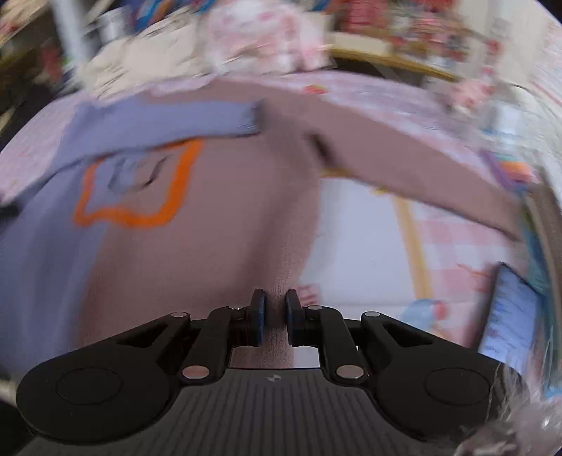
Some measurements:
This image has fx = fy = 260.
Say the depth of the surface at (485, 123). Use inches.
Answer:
10.6 inches.
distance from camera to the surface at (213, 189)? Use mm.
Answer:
208 millimeters.
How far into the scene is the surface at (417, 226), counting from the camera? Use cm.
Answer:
21.3 centimeters.
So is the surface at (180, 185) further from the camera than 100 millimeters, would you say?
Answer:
Yes.
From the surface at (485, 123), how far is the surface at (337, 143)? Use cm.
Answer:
26.1 centimeters.
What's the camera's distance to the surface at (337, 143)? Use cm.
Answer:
25.3 centimeters.
